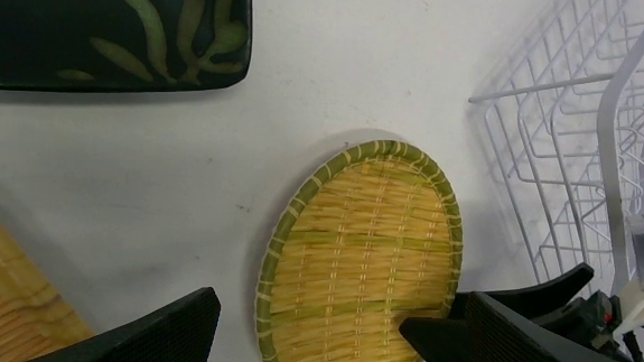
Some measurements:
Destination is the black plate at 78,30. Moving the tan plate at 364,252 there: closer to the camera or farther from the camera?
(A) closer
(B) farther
A
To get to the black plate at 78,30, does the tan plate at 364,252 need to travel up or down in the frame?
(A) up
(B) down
A
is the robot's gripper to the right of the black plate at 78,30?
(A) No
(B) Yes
B
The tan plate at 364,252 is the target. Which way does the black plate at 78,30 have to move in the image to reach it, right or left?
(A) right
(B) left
A
